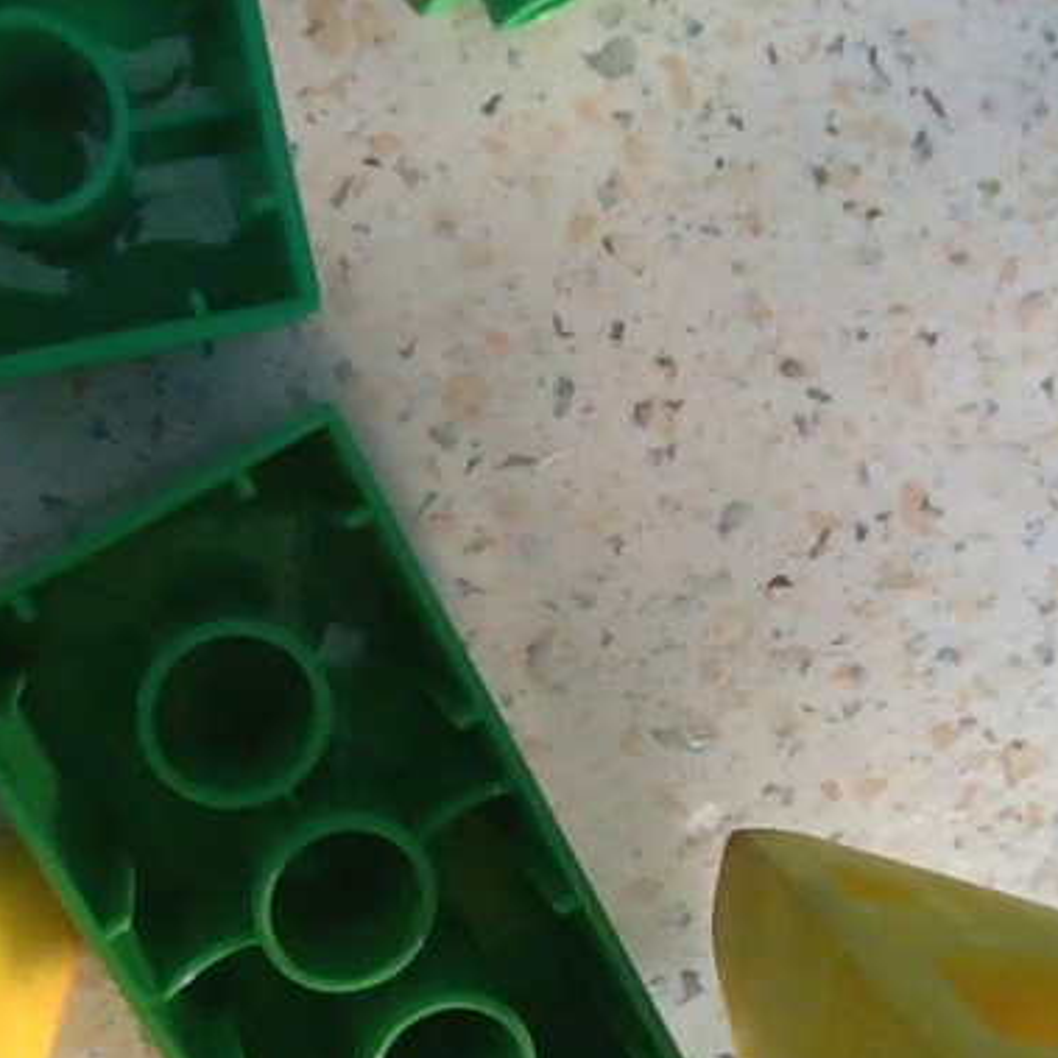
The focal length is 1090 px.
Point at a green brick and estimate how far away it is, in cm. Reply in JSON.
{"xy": [319, 796], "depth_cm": 7.9}
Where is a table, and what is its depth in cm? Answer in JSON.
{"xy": [877, 378], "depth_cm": 10.4}
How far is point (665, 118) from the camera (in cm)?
9.8
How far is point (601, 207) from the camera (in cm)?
9.7
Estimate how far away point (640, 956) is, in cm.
10.5
